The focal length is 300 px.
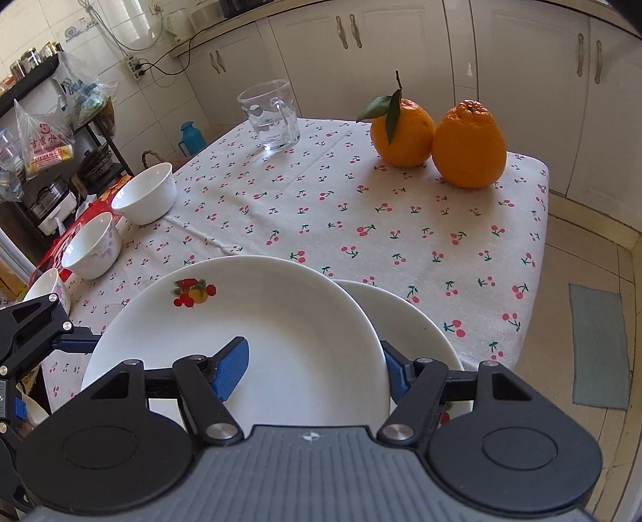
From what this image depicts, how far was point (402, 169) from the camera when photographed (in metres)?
0.322

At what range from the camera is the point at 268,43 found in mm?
1040

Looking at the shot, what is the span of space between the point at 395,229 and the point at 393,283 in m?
0.063

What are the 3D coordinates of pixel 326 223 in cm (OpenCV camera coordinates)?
(1.6, -5.2, 29.4)

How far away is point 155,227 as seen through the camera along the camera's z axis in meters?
0.385

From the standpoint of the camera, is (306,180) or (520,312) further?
(306,180)

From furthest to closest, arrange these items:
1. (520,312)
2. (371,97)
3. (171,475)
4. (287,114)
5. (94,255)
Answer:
(371,97) → (287,114) → (94,255) → (520,312) → (171,475)

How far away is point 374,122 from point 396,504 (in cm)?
33.5

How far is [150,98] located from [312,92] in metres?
1.044

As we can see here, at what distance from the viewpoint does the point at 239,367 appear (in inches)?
4.59

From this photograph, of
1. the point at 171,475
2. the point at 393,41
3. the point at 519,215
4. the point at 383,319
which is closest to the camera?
the point at 171,475

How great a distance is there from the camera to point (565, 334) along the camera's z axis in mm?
601

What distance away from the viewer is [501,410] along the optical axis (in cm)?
5.7

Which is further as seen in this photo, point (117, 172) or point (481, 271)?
point (117, 172)

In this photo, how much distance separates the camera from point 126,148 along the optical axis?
4.695 feet

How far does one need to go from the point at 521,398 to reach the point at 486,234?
0.212 m

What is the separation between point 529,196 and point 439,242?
0.131 metres

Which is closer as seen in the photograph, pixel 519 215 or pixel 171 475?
pixel 171 475

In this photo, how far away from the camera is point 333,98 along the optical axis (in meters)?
1.127

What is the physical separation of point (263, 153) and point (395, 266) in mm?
307

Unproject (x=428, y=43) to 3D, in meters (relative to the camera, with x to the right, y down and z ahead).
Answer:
(0.382, -0.758, 0.697)

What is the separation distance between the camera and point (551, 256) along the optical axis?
75.5 centimetres

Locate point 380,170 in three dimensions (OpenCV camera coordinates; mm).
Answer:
(82, -125, 332)
